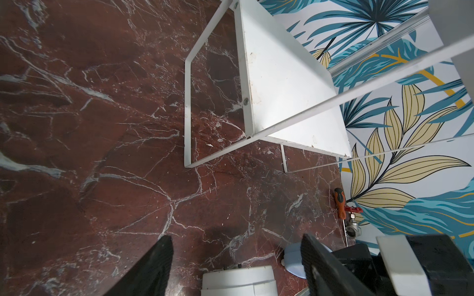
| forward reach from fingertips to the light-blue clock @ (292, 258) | 14 cm |
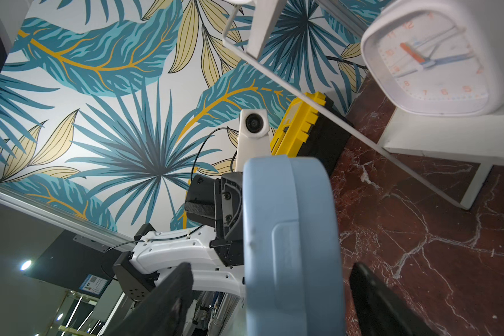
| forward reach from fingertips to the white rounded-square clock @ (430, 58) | 10 cm |
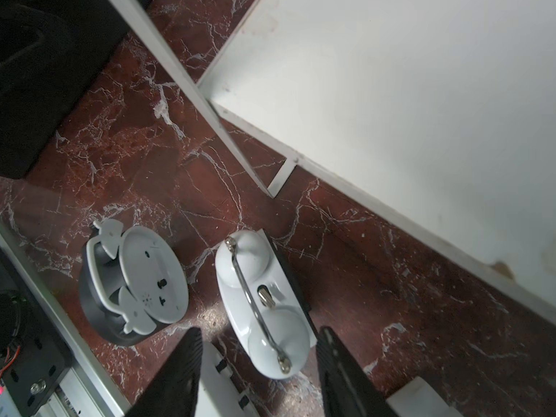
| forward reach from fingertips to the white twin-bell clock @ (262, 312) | 4 cm |
